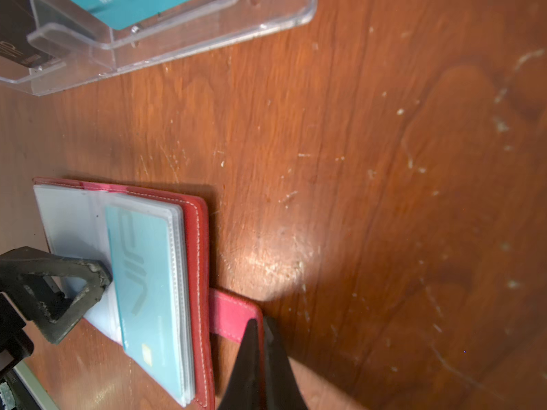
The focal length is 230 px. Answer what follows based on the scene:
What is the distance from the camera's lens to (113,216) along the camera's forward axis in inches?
4.29

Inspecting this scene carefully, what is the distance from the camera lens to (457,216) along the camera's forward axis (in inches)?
2.48

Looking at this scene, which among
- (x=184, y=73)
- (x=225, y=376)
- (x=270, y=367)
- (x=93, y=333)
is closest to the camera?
(x=270, y=367)

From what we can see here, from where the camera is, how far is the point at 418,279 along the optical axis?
0.228ft

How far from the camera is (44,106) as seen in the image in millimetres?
148

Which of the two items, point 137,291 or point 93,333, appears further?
point 93,333

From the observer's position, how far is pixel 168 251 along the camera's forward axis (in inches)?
3.62

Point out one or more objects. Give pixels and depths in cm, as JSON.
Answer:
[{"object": "teal credit card", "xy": [145, 284], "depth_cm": 10.5}]

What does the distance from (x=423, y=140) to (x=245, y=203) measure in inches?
2.37

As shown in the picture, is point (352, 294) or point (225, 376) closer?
point (352, 294)

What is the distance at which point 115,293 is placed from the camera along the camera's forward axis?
122 mm

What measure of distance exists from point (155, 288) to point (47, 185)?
125mm

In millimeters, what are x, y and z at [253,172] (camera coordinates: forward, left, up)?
(87, 8, 11)

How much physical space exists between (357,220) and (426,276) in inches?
0.92

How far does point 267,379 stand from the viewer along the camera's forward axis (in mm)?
67

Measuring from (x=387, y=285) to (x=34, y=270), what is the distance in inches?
7.47

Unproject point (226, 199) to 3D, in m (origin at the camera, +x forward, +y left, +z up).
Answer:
(0.095, 0.020, 0.002)

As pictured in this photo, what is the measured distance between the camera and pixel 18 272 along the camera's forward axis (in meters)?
0.132
